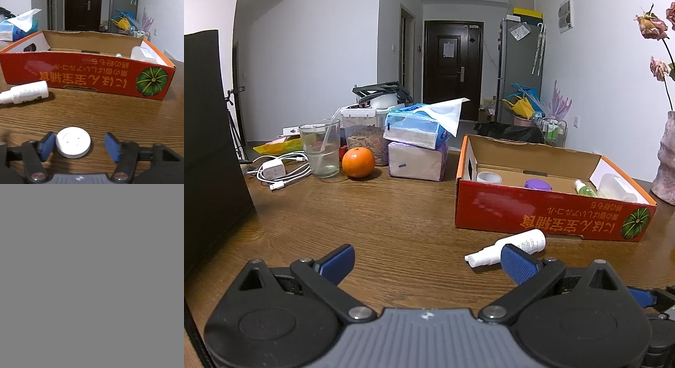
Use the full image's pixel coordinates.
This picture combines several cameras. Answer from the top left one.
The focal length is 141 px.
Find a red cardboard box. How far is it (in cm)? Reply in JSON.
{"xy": [85, 79], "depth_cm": 23.9}
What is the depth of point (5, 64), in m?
0.240
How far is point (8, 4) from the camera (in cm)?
198.9
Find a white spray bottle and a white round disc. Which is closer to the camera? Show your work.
White spray bottle: at (21, 94), depth ≈ 20.8 cm
White round disc: at (73, 142), depth ≈ 14.4 cm
Comparison: 14.4 < 20.8
Closer: white round disc
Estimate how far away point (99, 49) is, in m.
0.421
